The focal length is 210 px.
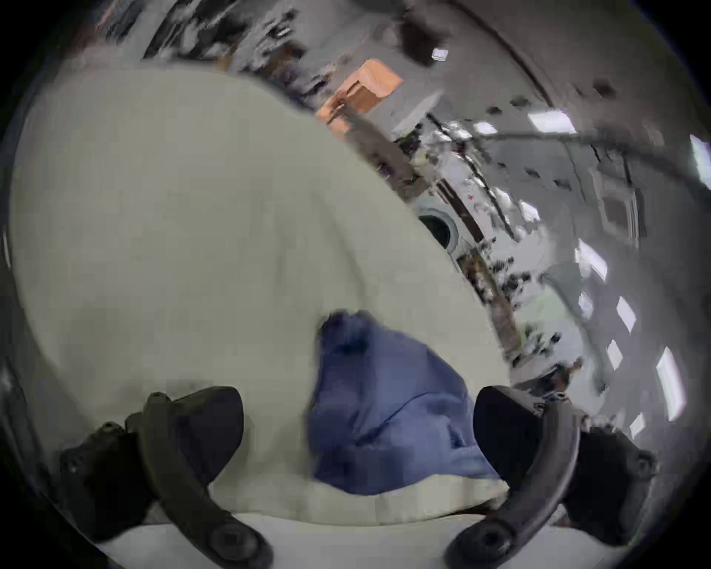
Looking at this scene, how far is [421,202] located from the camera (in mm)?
1352

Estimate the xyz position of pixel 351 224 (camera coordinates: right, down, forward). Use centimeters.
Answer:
(-0.6, -10.0, 33.6)

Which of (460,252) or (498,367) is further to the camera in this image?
(460,252)

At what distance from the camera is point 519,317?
4191 millimetres

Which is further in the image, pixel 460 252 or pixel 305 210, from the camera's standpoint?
pixel 460 252

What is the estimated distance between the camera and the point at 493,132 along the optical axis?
4455 mm

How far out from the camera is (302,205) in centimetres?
26.0

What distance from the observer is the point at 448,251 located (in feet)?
5.015

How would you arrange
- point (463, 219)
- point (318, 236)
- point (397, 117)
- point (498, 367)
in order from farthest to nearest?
point (397, 117) → point (463, 219) → point (498, 367) → point (318, 236)

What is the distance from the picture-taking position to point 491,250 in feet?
19.993

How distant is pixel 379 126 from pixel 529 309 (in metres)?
6.256

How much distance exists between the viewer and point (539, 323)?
366.1cm

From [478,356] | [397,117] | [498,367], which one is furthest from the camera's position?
[397,117]

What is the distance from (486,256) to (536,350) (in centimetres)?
399.4

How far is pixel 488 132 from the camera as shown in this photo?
4583mm

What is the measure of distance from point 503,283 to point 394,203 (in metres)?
4.585

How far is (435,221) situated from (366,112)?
551.5 centimetres

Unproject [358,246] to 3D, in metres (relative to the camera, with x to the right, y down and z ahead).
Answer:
(0.004, -0.058, 0.314)

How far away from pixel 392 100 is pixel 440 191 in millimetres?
5248

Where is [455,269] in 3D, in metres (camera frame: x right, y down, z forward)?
(0.503, -0.080, 0.993)

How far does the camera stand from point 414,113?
4.425m

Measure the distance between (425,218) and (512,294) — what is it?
3.712 metres

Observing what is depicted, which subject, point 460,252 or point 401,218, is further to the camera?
point 460,252
